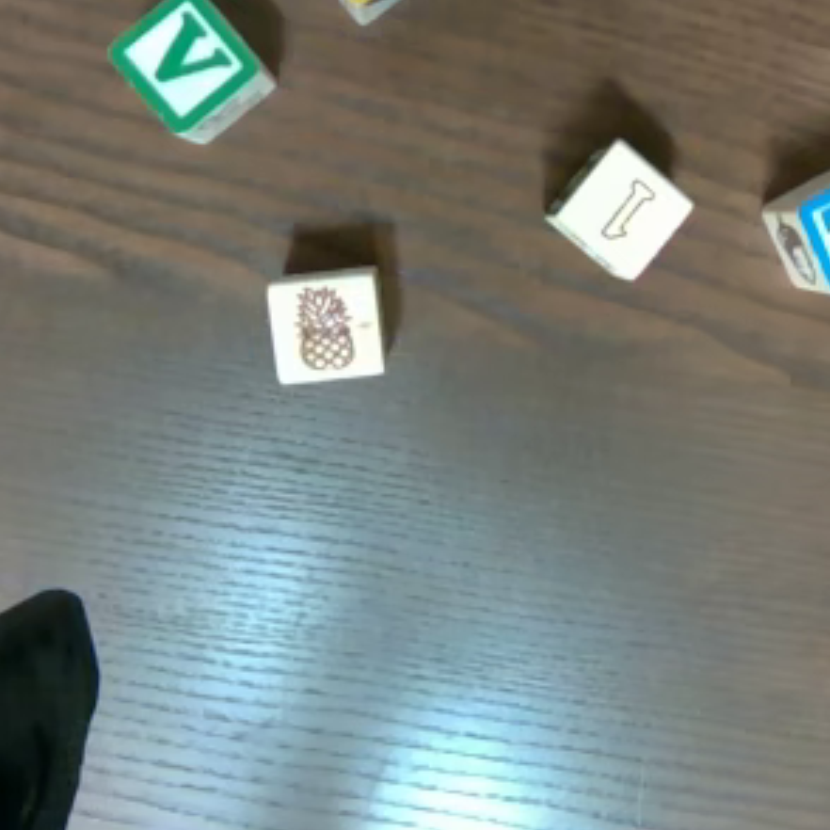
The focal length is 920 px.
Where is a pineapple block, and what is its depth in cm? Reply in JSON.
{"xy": [323, 306], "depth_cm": 26.1}
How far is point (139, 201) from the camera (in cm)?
28.1
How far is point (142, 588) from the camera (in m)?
0.295
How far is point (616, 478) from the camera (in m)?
0.309
